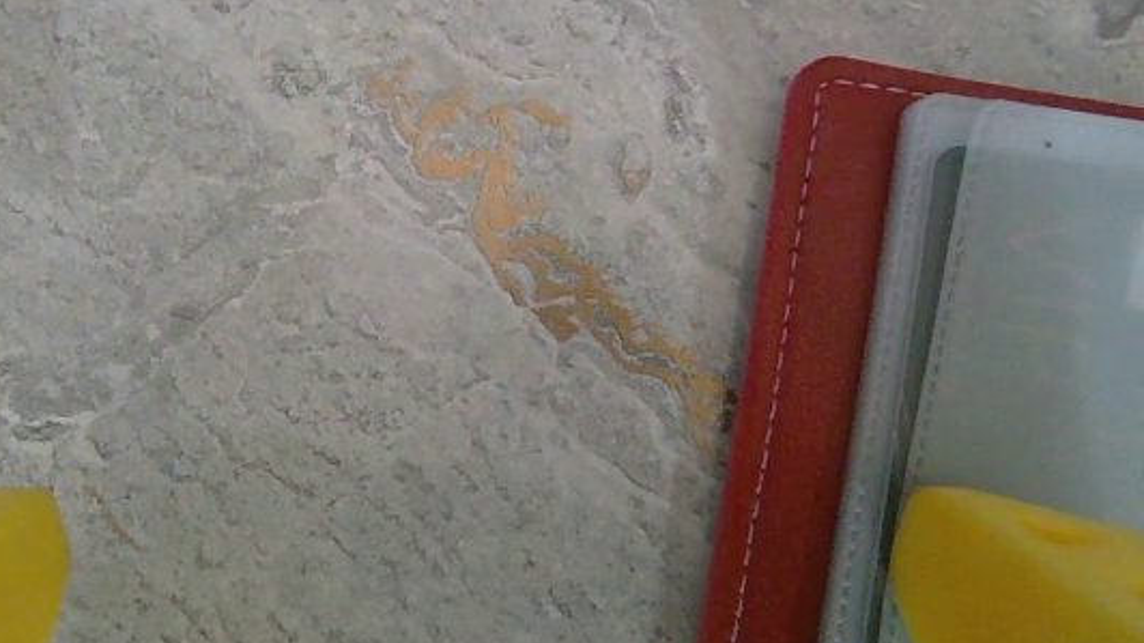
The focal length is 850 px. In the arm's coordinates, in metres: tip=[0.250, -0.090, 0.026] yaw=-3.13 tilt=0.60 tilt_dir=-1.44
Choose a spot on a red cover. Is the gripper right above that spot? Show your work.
Red cover: pixel (783, 489)
Spot straight below the gripper: (487, 511)
Gap right in the image ≈ 0.036 m
Gap up in the image ≈ 0.004 m
Image right, in the arm's axes = (cos(yaw), sin(yaw)) = (cos(-3.13), sin(-3.13)) = (-1.000, -0.012)
Image up, in the arm's axes = (-sin(yaw), cos(yaw)) = (0.012, -1.000)
Move = gap right × image right + gap up × image up = 0.036 × (-1.000, -0.012) + 0.004 × (0.012, -1.000) = (-0.036, -0.004) m
Goal = tip + move = (0.250, -0.090) + (-0.036, -0.004) = (0.214, -0.094) m
Distance to move = √((-0.036)² + (-0.004)²) = 0.036 m
Lined up (within 0.02 m)? 0.036 ≥ 0.02, so no
